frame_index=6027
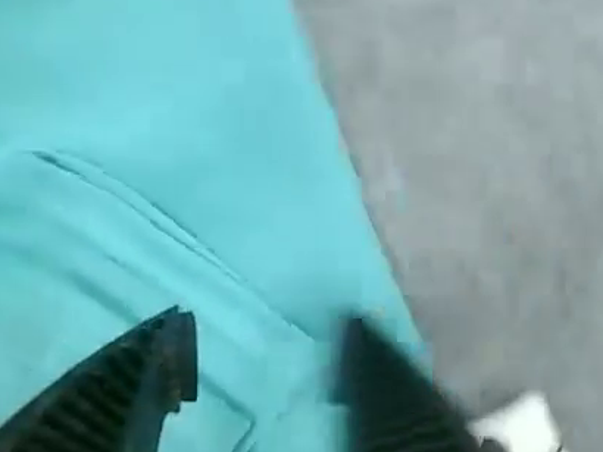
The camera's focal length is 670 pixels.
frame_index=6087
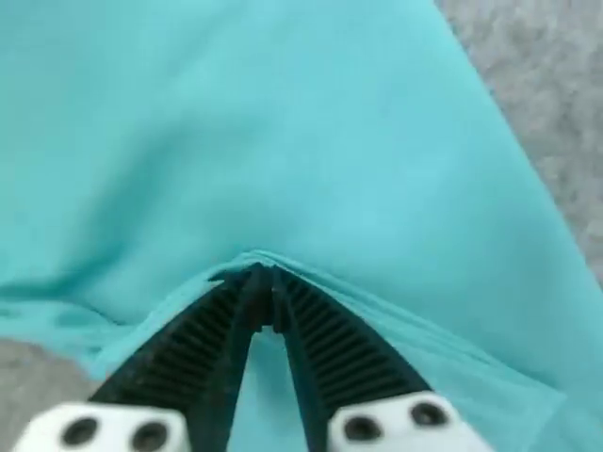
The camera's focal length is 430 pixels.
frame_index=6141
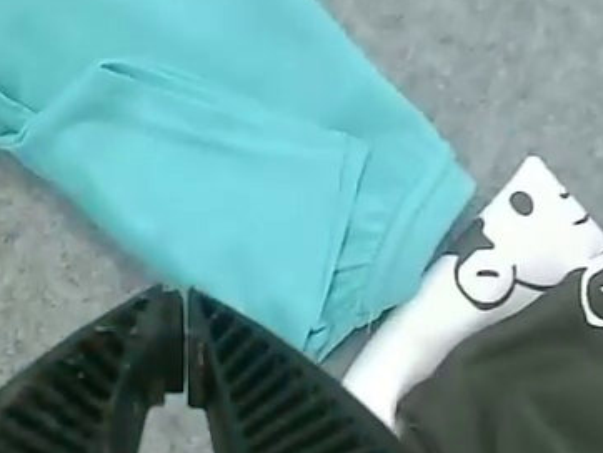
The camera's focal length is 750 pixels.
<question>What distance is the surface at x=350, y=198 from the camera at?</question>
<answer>About 0.32 m</answer>
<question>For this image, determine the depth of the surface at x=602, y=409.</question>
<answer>About 0.32 m</answer>
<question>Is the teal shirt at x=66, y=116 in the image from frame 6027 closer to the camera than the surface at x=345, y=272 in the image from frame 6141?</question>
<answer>Yes</answer>
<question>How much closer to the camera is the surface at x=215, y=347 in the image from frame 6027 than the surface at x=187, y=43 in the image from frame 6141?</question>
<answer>0.10 m</answer>
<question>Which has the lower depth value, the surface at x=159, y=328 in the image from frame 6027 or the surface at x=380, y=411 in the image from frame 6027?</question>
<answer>The surface at x=380, y=411 in the image from frame 6027</answer>
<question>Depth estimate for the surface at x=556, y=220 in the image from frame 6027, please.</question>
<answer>About 0.21 m</answer>
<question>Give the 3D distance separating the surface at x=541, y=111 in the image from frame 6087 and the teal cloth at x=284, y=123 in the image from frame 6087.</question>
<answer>About 0.06 m</answer>
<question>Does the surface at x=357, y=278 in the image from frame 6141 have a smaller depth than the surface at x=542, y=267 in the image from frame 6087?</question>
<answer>No</answer>
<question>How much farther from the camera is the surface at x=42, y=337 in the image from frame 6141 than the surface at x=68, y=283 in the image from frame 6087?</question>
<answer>0.16 m</answer>
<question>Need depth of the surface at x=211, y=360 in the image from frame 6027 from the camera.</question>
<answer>About 0.20 m</answer>
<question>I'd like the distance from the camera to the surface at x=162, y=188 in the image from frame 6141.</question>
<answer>About 0.30 m</answer>
